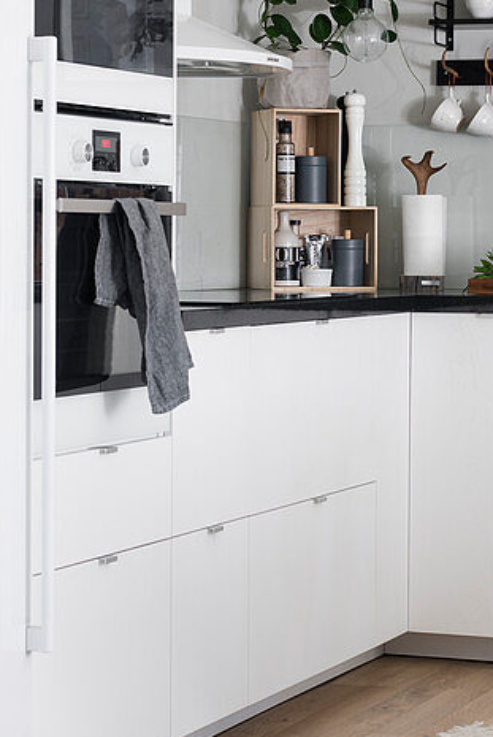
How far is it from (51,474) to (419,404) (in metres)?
2.03

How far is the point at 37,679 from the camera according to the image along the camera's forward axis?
345cm

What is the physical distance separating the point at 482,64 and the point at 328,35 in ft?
1.56

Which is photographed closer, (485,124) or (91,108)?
(91,108)

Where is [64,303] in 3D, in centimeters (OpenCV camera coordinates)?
(-32, -12, 346)

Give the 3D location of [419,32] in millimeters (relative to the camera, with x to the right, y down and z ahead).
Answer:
(525, -1023, 5866)

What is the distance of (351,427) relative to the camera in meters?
4.76

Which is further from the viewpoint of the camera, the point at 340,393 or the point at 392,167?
the point at 392,167

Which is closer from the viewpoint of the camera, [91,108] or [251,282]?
[91,108]

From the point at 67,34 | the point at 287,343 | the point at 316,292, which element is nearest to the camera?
the point at 67,34

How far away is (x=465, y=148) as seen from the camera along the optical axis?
19.2 feet

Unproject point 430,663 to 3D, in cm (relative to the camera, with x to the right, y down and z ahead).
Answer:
(49, 78, 520)

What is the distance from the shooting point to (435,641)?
524cm

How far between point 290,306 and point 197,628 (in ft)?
2.52

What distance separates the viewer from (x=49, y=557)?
3.26m

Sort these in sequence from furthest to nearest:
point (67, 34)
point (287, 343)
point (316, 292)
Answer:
point (316, 292), point (287, 343), point (67, 34)

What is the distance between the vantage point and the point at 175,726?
12.9ft

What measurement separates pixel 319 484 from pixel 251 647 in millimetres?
496

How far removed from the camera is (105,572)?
11.9 ft

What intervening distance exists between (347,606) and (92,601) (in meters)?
1.32

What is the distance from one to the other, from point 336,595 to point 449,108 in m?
1.71

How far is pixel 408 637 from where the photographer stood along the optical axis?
5.27 m

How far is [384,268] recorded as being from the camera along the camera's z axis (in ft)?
19.5
